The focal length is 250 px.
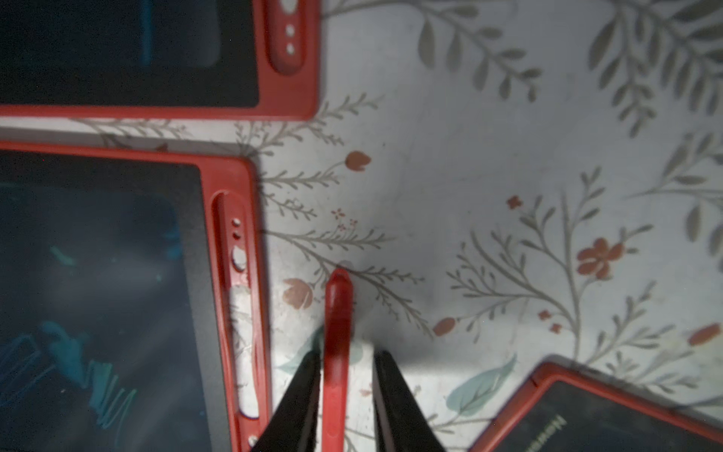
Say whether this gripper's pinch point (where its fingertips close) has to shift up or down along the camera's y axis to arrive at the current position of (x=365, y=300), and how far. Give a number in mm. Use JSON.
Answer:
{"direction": "up", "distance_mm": 26}

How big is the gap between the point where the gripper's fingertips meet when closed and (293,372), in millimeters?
23

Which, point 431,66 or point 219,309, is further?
point 219,309

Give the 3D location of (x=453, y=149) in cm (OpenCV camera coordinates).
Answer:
(2.9, -1.9, 7.1)

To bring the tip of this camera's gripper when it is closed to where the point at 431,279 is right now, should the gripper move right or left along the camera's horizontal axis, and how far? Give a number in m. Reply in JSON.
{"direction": "right", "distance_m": 0.026}

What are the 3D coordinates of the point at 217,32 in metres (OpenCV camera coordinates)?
(-0.033, -0.044, 0.063)

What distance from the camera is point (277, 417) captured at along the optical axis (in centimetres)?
6.6

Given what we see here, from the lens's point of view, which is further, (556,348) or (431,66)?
(556,348)

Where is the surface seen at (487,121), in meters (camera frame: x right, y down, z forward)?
(0.037, -0.025, 0.069)

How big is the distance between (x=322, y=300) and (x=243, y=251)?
0.101ft

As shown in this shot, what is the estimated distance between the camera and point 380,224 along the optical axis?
79 millimetres

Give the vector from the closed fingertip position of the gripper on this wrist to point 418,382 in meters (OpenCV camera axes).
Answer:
(0.025, 0.006, 0.001)

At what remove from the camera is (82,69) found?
67 millimetres

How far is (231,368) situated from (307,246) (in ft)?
0.181

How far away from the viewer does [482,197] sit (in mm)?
75

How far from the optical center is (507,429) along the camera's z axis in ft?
0.313

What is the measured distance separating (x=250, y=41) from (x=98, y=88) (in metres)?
0.045

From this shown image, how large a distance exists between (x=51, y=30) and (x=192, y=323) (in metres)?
0.086

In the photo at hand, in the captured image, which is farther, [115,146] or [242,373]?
[242,373]

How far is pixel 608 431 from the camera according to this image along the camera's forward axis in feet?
0.305

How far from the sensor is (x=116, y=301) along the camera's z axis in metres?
0.090

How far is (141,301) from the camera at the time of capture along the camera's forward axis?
89mm

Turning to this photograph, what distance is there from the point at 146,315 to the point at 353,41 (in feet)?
0.354

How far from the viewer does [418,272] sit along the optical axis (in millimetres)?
83
